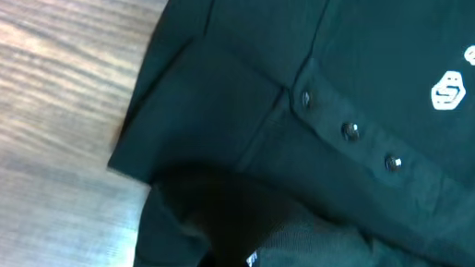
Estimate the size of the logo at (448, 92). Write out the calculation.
Physical size ≈ 2.4 cm
Edge pixels: (448, 71), (448, 109)
Size in pixels = 109 - 71 = 38 px
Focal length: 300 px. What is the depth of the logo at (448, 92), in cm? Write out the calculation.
Depth = focal length * physical size / size in pixels = 300 * 2.4 / 38 = 18.9 cm
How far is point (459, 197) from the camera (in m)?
0.213
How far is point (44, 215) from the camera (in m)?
0.182
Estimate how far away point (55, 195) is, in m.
0.179
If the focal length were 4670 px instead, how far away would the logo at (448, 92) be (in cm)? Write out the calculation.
Depth = focal length * physical size / size in pixels = 4670 * 2.4 / 38 = 294.9 cm
